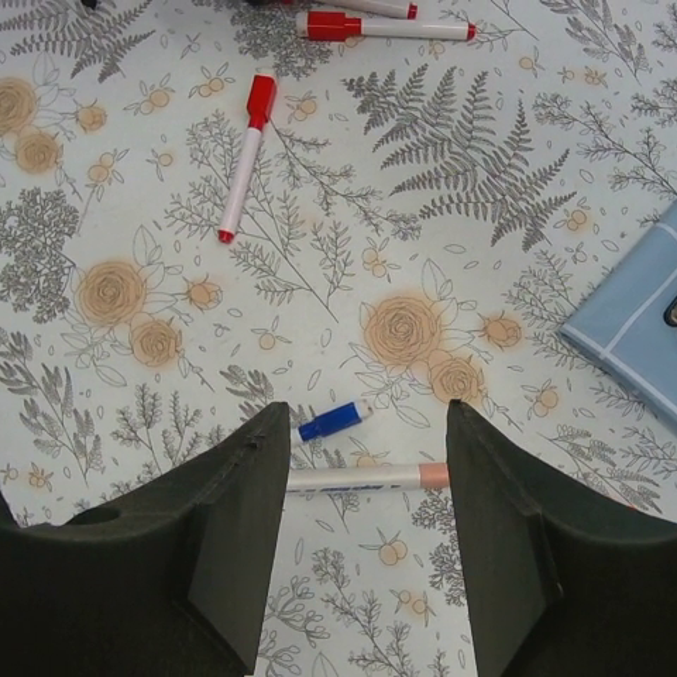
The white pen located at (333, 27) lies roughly 28.8 cm from the fingertips.
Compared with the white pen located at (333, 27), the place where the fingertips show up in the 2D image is lower.
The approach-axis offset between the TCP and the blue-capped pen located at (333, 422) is 7.5 cm.
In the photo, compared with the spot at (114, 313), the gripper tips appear lower.
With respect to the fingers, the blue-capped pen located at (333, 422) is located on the left.
